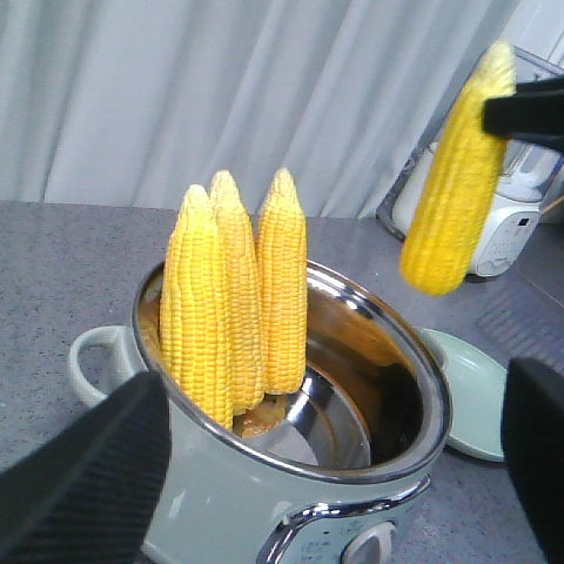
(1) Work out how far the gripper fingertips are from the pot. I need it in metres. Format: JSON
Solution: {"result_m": 0.229}
